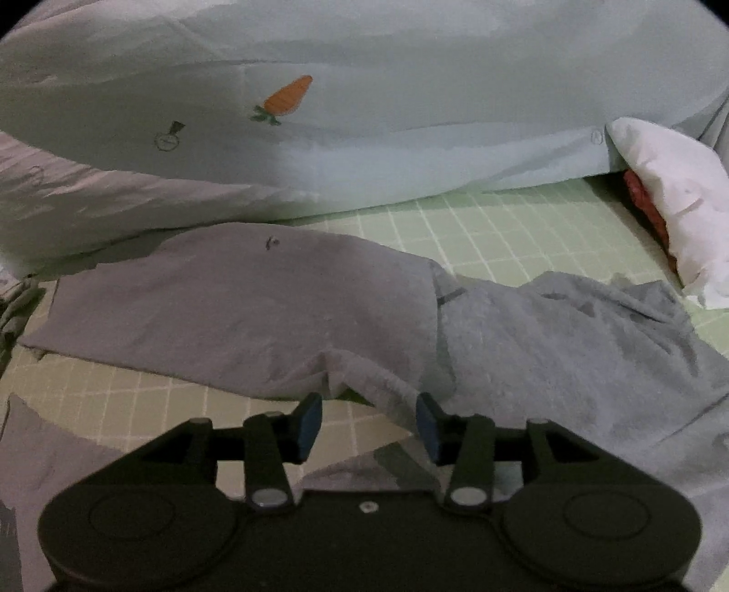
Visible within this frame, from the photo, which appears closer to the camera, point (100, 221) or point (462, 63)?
point (462, 63)

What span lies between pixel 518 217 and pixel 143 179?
0.444m

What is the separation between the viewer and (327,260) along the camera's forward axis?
33.7 centimetres

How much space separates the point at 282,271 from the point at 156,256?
0.622 ft

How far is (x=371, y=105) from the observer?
292 millimetres

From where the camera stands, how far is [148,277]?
339 mm

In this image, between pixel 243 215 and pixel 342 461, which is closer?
pixel 342 461

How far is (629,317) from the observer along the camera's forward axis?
250 millimetres

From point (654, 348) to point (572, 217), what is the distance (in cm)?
24.4

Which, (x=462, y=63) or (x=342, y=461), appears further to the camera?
(x=462, y=63)

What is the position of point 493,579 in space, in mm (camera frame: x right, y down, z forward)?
(17, 38, 36)

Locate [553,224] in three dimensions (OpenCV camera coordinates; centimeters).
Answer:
(22.7, -11.4, 37.6)

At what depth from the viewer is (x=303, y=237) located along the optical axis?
364 mm

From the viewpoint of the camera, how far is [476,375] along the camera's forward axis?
0.226m

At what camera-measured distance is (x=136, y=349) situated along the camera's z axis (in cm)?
27.2

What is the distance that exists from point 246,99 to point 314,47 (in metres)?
0.081

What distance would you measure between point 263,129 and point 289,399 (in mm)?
256

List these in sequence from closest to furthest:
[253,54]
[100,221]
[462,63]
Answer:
[253,54], [462,63], [100,221]

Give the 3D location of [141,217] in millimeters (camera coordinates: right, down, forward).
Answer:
(-274, -115, 325)

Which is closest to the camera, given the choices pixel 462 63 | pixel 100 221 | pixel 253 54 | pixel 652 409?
pixel 652 409

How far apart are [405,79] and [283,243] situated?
21.6 cm

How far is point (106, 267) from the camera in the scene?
36.3 cm

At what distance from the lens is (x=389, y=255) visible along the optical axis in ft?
1.055
